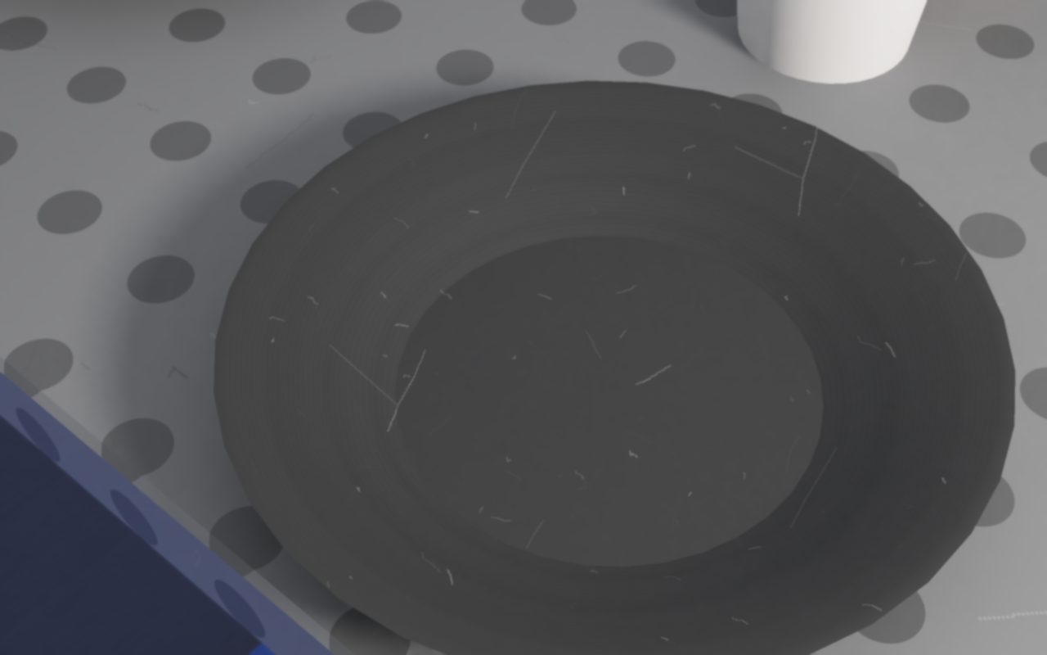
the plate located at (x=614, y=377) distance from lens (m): 0.321
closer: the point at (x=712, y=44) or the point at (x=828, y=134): point at (x=828, y=134)
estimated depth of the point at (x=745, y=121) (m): 0.353
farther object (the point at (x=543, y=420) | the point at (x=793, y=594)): point at (x=543, y=420)
